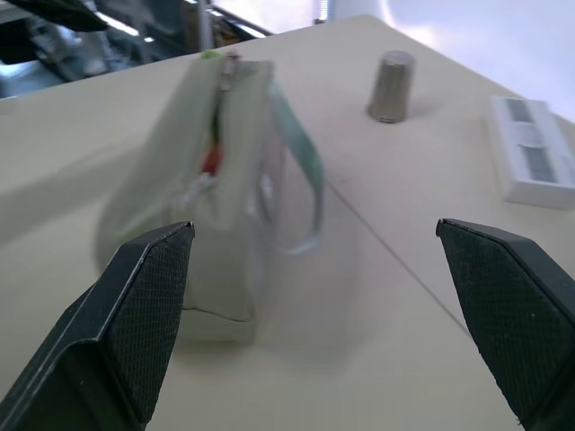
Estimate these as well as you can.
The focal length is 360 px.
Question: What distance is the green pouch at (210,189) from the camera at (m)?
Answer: 0.233 m.

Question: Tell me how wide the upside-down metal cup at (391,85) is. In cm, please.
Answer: 4.8 cm.

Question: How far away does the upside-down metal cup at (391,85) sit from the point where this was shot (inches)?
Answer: 19.2 in.

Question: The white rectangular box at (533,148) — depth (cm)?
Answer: 42.9 cm.

